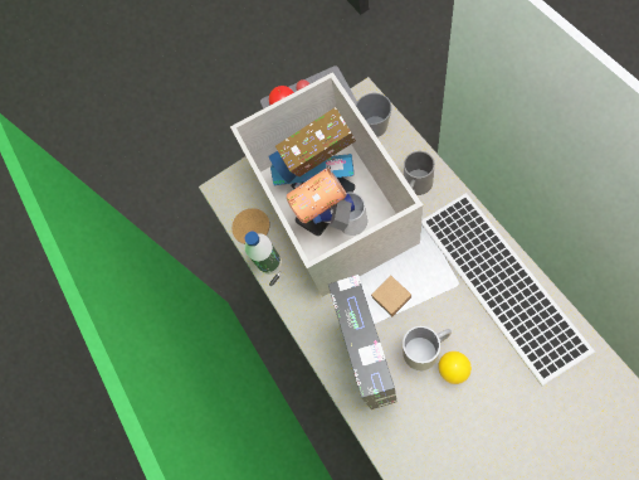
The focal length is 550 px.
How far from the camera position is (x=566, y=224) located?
1.634 m

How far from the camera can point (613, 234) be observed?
1.451 metres

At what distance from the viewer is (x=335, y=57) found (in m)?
2.532

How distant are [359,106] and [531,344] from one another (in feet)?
2.222

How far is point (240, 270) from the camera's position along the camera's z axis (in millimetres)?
2231

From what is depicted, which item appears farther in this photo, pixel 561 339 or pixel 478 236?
pixel 478 236

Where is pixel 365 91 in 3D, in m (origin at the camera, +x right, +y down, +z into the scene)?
(0.122, -0.396, 1.461)

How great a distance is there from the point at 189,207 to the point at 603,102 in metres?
1.670

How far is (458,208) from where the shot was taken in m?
1.291

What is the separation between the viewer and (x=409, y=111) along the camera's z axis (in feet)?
7.794

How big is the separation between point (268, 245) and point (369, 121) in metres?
0.450

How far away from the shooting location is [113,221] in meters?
1.240

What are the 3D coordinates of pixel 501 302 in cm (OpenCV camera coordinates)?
(39.3, 13.5, 120.5)

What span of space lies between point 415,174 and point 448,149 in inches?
31.07

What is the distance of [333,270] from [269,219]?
0.283m

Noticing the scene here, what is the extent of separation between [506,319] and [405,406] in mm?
282

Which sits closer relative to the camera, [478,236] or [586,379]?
[586,379]

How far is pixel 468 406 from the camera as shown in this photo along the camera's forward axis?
115.7 cm

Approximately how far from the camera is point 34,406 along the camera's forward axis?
84.89 inches

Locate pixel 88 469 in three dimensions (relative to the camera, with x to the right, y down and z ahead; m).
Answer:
(-0.852, 0.844, 2.043)
